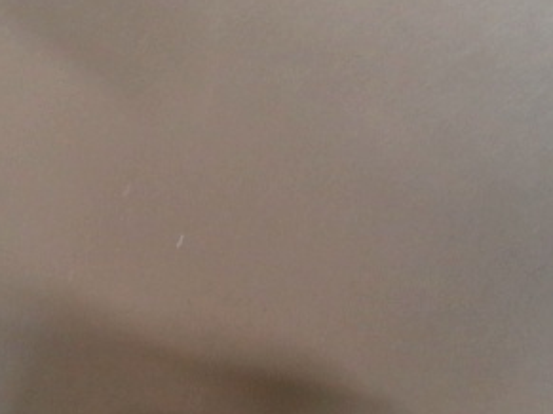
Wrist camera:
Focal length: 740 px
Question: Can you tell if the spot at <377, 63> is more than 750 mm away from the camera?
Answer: No

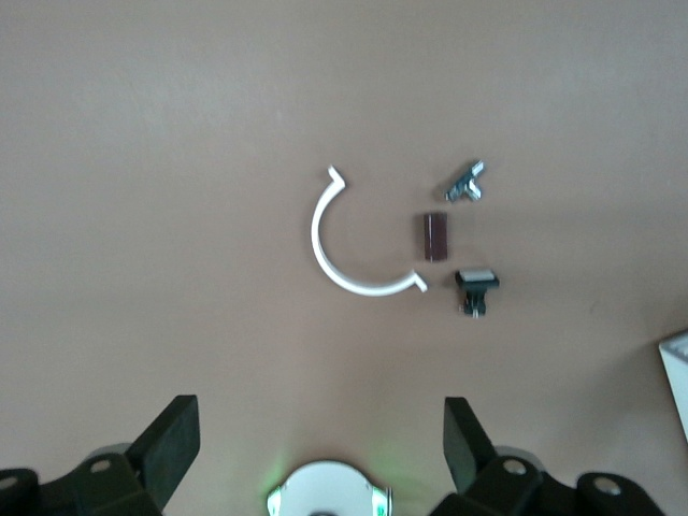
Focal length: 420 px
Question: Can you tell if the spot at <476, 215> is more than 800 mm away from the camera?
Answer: No

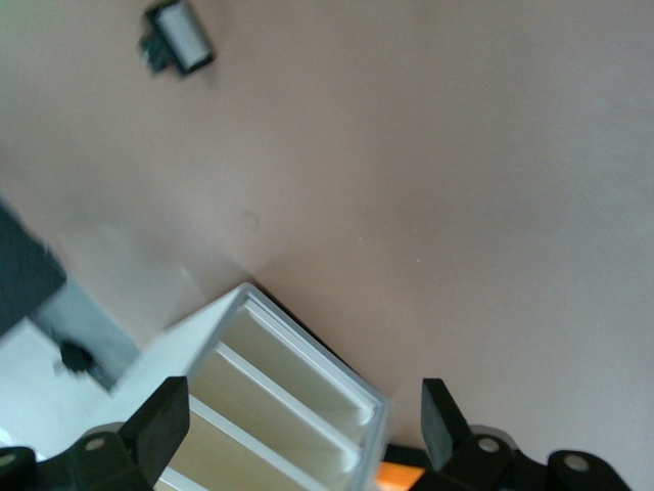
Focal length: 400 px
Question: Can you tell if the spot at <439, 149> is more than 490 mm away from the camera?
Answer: No

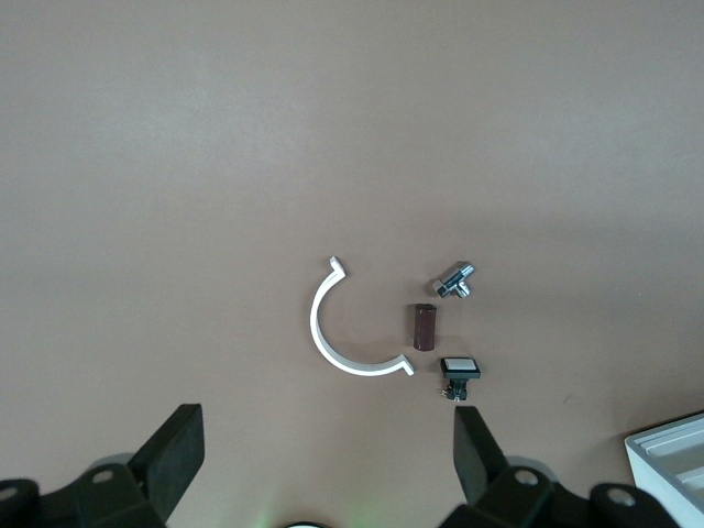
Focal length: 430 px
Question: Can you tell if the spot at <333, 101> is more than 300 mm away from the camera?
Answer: Yes

